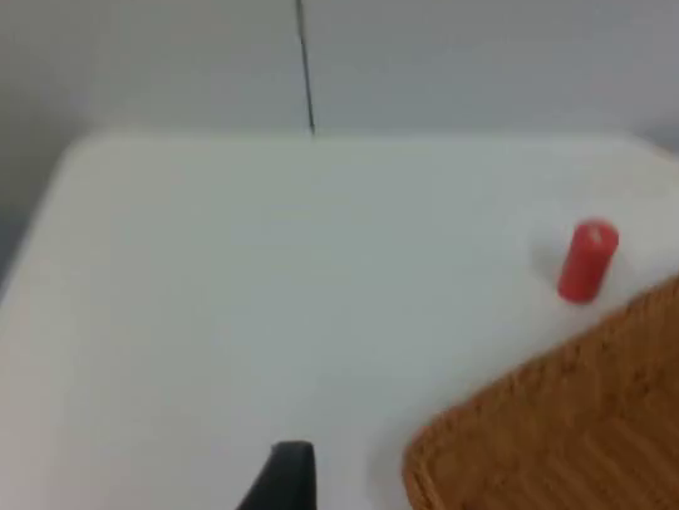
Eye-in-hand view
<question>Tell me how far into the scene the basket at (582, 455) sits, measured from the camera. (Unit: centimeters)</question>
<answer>Roughly 47.0 centimeters</answer>
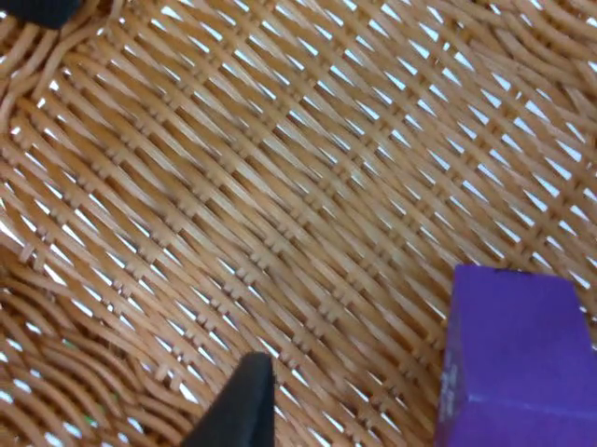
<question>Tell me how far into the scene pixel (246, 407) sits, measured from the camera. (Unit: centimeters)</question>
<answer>Roughly 9.0 centimeters</answer>
